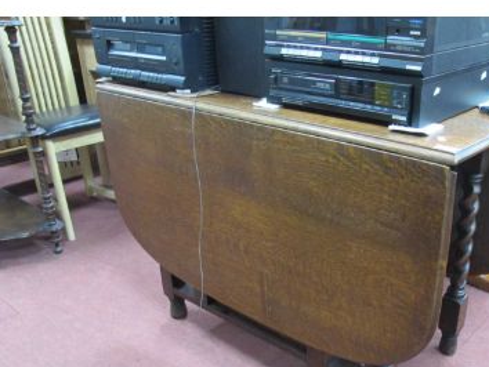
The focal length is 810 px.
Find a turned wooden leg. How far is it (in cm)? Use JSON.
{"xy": [35, 144], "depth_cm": 283.6}
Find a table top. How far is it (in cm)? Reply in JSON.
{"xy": [358, 131], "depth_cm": 171.6}
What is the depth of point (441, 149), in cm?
162.2
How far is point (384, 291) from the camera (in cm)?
178.6
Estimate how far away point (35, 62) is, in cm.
326.3
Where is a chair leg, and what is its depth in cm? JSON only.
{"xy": [58, 188], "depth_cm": 295.9}
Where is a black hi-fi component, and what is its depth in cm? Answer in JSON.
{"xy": [381, 65], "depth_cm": 169.0}
